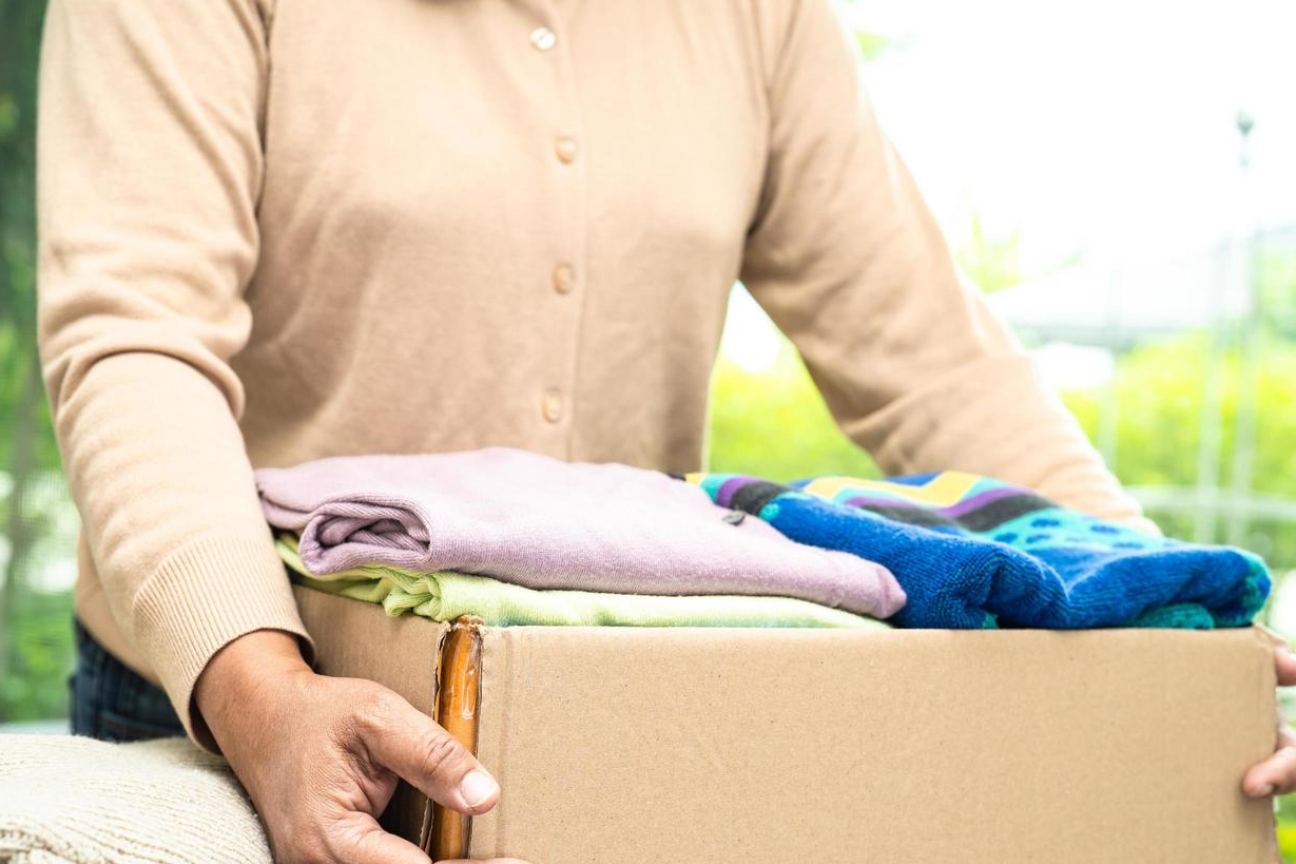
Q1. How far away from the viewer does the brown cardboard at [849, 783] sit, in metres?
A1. 0.973 metres.

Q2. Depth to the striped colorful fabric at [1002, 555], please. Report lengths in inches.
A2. 39.7 inches.

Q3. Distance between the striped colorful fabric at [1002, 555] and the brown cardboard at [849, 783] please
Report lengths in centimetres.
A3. 12.7 centimetres.

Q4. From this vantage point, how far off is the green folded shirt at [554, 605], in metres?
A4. 0.943 metres.

